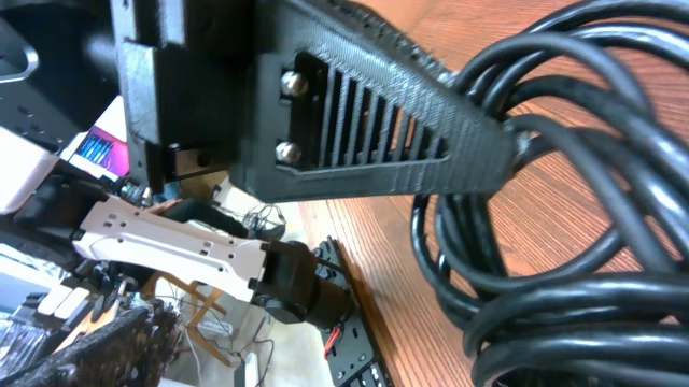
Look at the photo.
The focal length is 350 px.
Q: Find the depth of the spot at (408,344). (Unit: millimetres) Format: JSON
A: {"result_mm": 423}
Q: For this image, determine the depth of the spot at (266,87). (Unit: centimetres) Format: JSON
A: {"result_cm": 10.3}
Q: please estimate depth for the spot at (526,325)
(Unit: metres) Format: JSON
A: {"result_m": 0.080}
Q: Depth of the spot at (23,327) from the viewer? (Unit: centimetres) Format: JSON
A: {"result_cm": 194.1}
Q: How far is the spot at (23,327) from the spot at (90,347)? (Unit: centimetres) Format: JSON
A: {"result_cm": 265.8}
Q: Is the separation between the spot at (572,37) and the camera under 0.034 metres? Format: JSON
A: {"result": false}
